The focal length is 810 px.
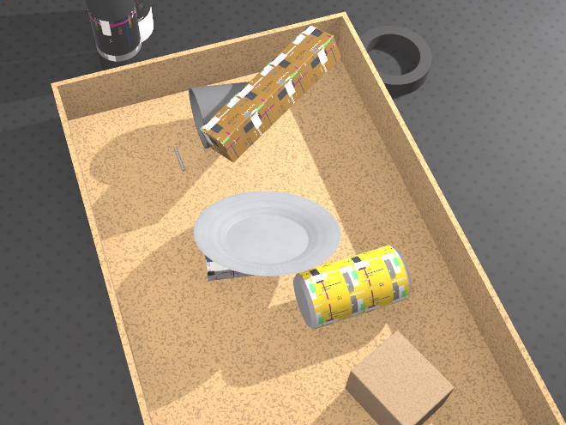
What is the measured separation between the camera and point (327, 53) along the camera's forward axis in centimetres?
100.2

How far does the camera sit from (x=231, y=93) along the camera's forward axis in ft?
3.33

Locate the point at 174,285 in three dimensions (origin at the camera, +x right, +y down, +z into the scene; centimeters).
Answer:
(-12.9, 8.6, 95.9)

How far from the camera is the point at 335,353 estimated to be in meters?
0.92

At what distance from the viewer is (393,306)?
0.96 metres

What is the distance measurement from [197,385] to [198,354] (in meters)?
0.04

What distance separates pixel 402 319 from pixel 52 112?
21.10 inches

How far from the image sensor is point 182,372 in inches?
35.65

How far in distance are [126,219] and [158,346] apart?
174mm

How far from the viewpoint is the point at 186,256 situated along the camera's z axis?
980 millimetres

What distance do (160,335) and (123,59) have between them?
38.5 centimetres

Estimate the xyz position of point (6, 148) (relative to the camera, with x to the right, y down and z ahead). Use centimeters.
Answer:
(-36.1, -8.3, 105.3)

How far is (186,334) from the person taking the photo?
929 mm

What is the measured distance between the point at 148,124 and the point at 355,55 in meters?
0.29

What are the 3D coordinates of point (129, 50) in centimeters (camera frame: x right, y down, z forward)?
(-20.3, -21.5, 107.3)

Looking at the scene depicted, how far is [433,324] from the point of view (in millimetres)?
947

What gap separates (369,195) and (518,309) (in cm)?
22.9

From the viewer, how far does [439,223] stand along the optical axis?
971 mm
